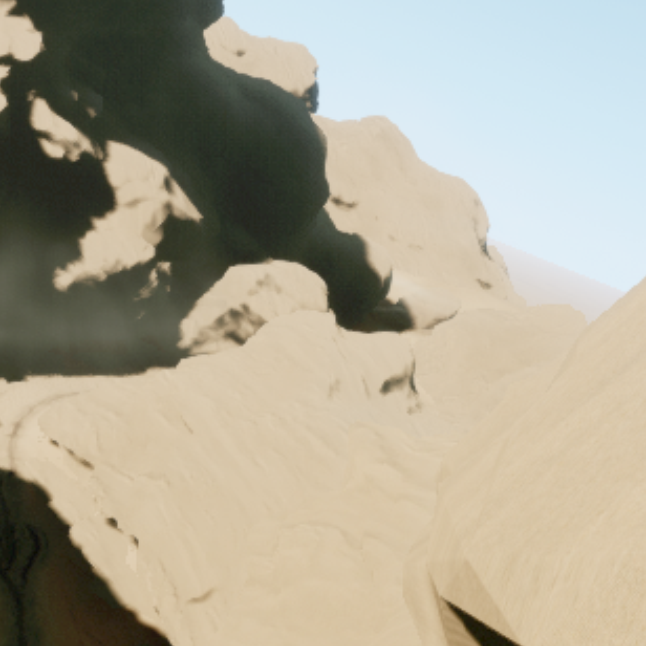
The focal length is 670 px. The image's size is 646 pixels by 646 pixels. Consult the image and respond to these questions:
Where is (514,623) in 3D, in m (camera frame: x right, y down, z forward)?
(0.98, 1.55, 3.14)

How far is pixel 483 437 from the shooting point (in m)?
5.95

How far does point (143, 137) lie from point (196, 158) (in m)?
7.30

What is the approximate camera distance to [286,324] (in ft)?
181

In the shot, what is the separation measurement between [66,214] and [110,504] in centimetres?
3168

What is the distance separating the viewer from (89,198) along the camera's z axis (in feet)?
214

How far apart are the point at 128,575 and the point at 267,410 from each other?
44.5ft

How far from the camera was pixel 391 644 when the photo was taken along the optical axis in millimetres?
13187

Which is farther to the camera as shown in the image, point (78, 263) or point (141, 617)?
point (78, 263)

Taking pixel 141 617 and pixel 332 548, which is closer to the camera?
pixel 332 548

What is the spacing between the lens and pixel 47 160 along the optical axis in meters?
62.5

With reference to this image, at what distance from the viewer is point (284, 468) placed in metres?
41.7

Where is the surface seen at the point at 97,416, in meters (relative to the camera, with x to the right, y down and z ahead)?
(-14.75, 6.76, 47.90)

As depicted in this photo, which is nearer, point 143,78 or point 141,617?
point 141,617

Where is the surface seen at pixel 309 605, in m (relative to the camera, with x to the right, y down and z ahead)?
(-0.38, 7.71, 17.50)

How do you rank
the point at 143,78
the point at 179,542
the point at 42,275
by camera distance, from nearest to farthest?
the point at 179,542, the point at 42,275, the point at 143,78

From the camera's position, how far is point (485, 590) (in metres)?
3.51

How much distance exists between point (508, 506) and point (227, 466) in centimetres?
3923

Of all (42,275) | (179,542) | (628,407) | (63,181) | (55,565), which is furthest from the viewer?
(63,181)

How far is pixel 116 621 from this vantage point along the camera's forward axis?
126ft

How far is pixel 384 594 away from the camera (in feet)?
53.9

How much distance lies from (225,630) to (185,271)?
2262 inches

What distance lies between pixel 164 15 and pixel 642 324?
252 ft
